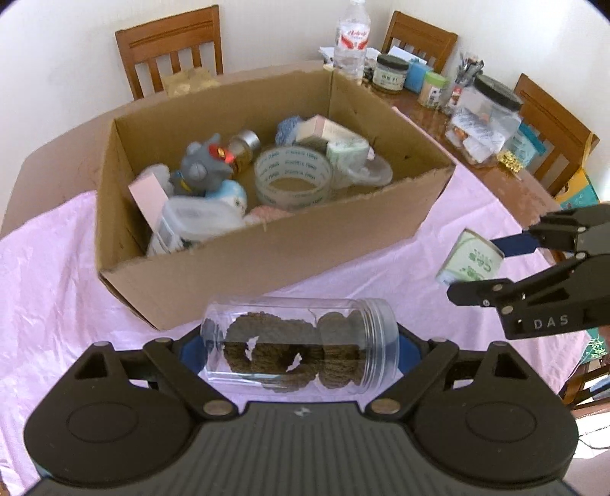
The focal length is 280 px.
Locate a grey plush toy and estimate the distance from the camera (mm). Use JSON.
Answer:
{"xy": [204, 168], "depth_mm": 236}

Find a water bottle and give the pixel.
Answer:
(350, 39)

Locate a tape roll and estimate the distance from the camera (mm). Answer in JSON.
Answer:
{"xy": [291, 175], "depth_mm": 335}

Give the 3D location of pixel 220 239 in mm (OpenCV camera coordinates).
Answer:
(-46, -10, 155)

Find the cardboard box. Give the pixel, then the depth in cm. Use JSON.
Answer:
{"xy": [267, 245], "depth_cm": 18.0}

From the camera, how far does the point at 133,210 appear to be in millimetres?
251

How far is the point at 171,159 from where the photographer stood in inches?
12.43

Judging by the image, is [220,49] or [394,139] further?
[220,49]

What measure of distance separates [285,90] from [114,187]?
0.232 meters

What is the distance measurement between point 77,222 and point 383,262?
1.224ft

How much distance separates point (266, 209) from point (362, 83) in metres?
0.474

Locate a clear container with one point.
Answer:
(485, 122)

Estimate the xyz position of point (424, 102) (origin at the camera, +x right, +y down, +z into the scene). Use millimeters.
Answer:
(265, -334, 510)

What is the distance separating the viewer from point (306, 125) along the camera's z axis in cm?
29.5

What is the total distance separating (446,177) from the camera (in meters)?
0.224

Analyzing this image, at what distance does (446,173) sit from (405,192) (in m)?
0.051

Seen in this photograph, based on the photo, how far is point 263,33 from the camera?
88.8 centimetres

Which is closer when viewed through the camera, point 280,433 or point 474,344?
point 280,433

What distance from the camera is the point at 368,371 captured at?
0.384 feet

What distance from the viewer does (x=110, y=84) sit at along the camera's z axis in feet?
2.364

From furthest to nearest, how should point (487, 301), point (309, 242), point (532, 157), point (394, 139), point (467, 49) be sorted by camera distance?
point (467, 49) > point (532, 157) > point (394, 139) > point (309, 242) > point (487, 301)

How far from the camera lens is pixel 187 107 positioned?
0.271 m
